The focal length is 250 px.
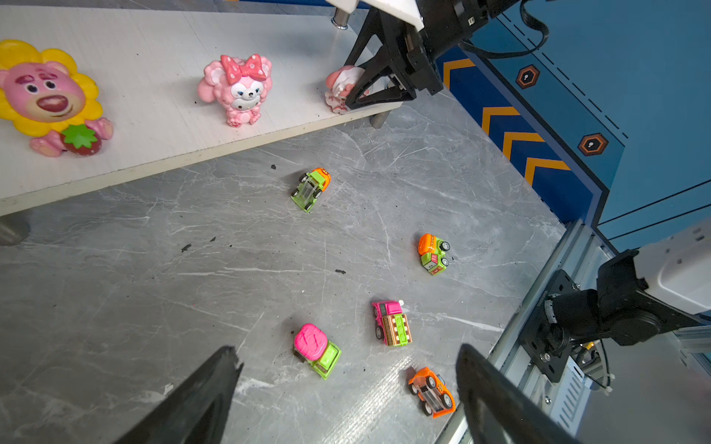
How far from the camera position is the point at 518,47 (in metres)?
0.566

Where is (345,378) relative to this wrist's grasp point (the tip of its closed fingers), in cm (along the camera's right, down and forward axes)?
(0.0, 10.8, 16.8)

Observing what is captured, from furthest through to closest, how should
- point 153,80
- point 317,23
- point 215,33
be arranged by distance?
1. point 317,23
2. point 215,33
3. point 153,80

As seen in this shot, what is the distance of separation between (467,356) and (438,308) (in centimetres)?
27.5

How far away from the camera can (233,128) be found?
0.266 metres

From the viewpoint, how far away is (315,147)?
385 millimetres

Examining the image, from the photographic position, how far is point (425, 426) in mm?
270

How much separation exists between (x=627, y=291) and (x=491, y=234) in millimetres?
177

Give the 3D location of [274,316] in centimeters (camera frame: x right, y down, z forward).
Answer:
(-7.5, 9.8, 26.2)

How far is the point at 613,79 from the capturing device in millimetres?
477

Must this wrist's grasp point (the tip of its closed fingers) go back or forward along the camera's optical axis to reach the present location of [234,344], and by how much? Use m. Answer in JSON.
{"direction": "forward", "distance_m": 0.146}

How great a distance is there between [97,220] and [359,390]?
306mm

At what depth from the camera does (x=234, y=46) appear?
32.1 cm

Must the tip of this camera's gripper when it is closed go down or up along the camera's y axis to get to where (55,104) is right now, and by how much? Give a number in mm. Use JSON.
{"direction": "up", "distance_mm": 123}

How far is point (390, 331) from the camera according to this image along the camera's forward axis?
27.0cm

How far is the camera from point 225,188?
0.303 metres

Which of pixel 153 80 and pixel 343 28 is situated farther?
pixel 343 28

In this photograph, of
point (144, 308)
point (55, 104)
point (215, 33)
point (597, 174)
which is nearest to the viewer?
point (55, 104)

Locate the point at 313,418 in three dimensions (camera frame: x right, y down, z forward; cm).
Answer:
(-3.1, 17.9, 23.7)

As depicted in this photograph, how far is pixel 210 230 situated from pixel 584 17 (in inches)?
29.21

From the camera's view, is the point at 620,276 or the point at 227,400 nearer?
the point at 227,400

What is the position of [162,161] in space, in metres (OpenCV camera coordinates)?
(-0.166, -0.048, 0.225)

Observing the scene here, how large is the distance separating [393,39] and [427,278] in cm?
27.8

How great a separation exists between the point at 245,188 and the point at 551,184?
0.699 meters

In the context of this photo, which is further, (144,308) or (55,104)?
(144,308)

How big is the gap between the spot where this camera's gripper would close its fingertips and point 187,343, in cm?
20.3

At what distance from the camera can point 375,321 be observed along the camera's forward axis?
30.1cm
